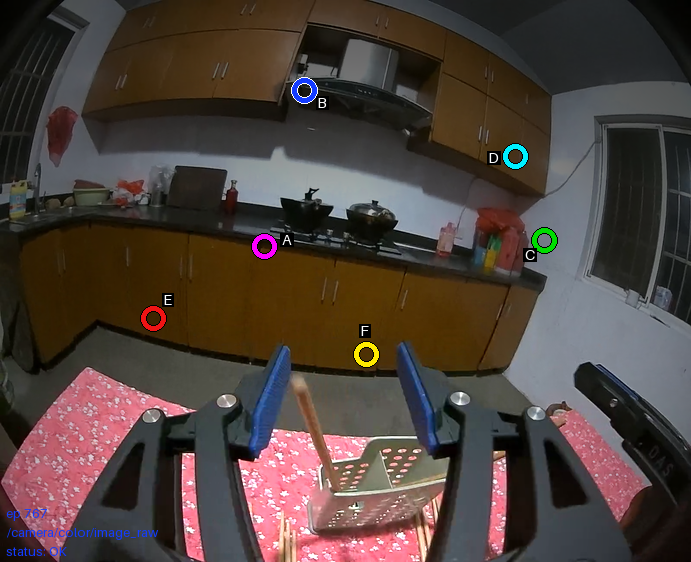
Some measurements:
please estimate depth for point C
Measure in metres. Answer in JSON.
{"result_m": 1.62}

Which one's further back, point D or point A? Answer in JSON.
{"result": "point D"}

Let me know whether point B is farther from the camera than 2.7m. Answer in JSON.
{"result": false}

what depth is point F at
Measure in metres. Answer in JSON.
{"result_m": 1.51}

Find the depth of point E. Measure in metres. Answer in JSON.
{"result_m": 1.24}

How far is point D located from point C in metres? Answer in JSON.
{"result_m": 0.67}

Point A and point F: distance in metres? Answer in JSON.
{"result_m": 0.83}

